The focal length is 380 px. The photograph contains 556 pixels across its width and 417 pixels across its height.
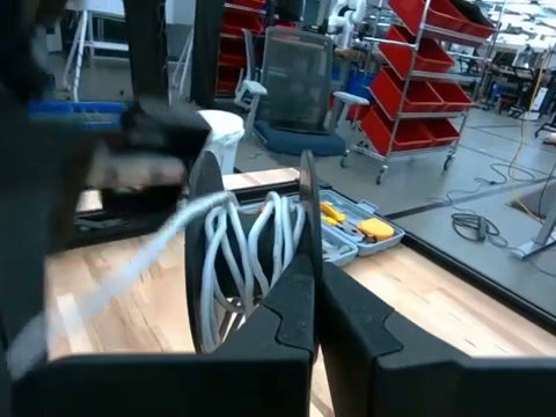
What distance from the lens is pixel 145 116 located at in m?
0.16

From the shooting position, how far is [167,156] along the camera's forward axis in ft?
0.56

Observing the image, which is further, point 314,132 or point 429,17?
point 429,17

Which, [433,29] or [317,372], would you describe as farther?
[433,29]

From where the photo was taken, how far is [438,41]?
3.10 metres

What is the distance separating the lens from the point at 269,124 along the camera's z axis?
235.5 cm

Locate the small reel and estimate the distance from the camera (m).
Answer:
(256, 272), 0.115 m

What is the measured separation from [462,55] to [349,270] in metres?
3.76

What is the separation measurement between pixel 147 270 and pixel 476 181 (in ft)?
12.70

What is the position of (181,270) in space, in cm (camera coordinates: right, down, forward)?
(-13.6, 8.7, 52.7)

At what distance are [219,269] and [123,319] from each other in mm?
364

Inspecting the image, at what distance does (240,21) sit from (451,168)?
2.95m

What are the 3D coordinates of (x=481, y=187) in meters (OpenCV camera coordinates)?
(1.935, -0.203, 3.542)

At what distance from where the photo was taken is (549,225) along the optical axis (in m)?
2.50

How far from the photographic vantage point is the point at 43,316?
88 millimetres

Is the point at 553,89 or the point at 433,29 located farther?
the point at 553,89

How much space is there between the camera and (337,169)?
133.25 inches

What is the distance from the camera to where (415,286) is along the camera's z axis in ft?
1.84
